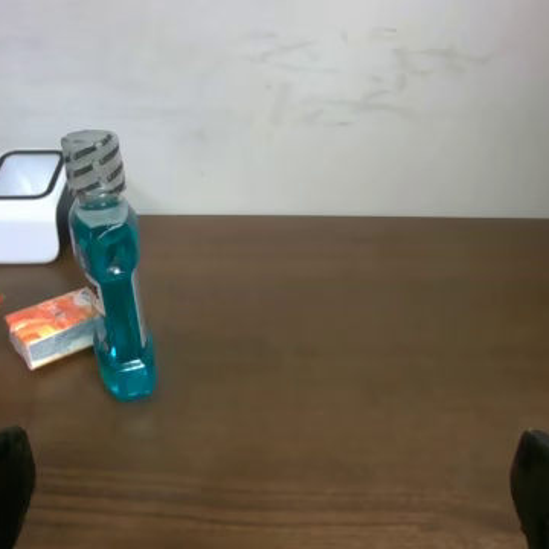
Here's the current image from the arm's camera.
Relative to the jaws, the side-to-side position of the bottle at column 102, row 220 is 9.5 centimeters left.
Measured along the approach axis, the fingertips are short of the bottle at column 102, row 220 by 19.3 centimeters.
